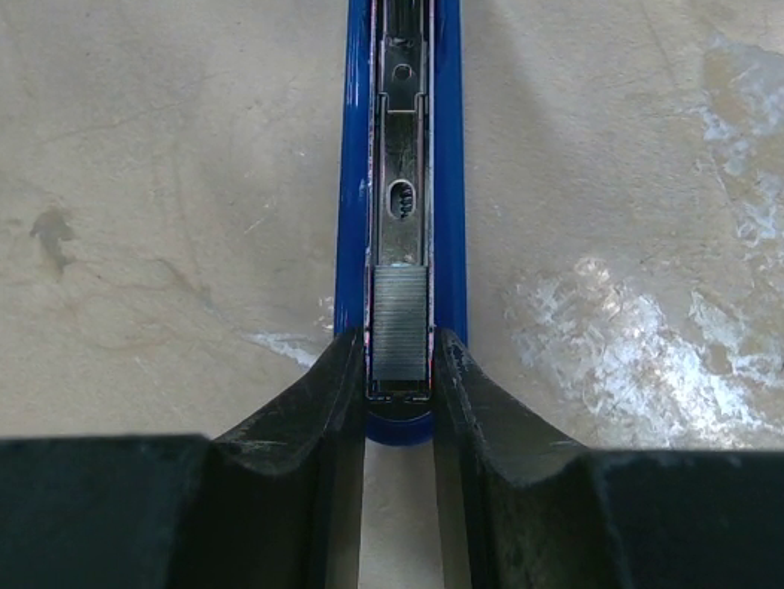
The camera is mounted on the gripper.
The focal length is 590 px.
Input: longest dimension the grey ridged strip
Output: 2.5cm
Input: I'd like to know the width of the grey ridged strip.
Output: 1.2cm
Input: Looking at this photo, what's the depth of the grey ridged strip?
Output: 13.3cm
